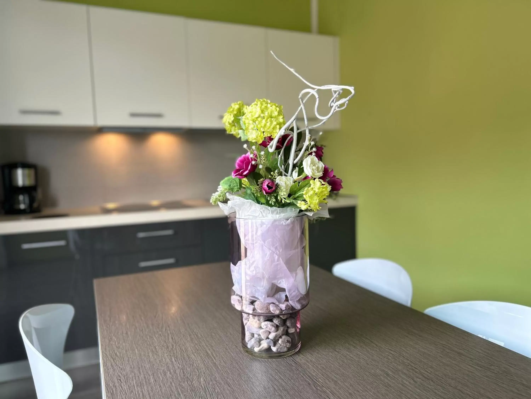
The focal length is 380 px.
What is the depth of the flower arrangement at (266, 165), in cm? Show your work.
Opposite edges: (218, 186), (342, 186)
True size ≈ 28.0 cm
Apparent size = 342 - 218 = 124 px
Depth = focal length · true size / apparent size = 380 · 28.0 / 124 = 85.8 cm
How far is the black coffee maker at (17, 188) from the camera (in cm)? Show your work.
Opposite edges: (20, 161), (20, 214)
True size ≈ 33.5 cm
Apparent size = 214 - 161 = 53 px
Depth = focal length · true size / apparent size = 380 · 33.5 / 53 = 240.2 cm
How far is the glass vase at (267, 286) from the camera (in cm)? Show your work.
Opposite edges: (267, 219), (271, 358)
True size ≈ 31.8 cm
Apparent size = √((271 - 267)² + (358 - 219)²) = 139 px
Depth = focal length · true size / apparent size = 380 · 31.8 / 139 = 86.9 cm
